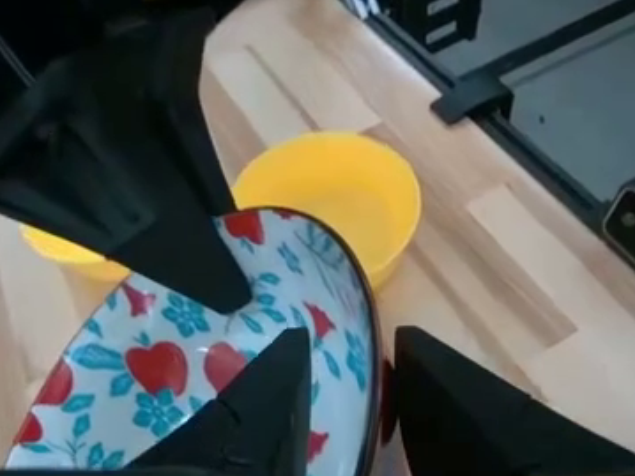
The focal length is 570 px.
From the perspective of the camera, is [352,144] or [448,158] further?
[448,158]

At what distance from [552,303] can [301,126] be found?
0.23 metres

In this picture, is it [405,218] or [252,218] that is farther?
[405,218]

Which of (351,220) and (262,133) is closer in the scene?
(351,220)

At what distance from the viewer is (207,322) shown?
166 millimetres

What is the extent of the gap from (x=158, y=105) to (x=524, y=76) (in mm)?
1699

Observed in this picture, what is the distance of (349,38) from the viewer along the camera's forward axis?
20.31 inches

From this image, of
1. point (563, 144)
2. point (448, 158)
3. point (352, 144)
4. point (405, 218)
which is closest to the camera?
point (405, 218)

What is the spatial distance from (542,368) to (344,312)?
235 millimetres

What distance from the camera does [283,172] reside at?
0.39 meters

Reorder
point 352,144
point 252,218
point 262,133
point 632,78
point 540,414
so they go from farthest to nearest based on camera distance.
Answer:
point 632,78 > point 262,133 > point 352,144 > point 252,218 > point 540,414

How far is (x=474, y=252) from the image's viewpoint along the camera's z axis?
1.225 ft

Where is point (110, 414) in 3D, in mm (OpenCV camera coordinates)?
(-60, 51, 163)

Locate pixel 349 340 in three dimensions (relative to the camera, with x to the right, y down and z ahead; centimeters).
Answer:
(0.7, 2.4, 13.3)

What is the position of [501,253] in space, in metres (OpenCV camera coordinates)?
(0.118, 0.010, 0.370)

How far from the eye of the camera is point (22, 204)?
0.465 ft

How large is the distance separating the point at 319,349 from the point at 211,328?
3.9cm

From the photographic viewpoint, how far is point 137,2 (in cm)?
15.1

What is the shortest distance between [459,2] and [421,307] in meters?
0.49

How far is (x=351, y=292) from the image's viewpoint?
124mm

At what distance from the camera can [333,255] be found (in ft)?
0.42

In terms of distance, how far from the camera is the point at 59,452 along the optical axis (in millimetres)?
154

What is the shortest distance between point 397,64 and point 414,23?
237mm
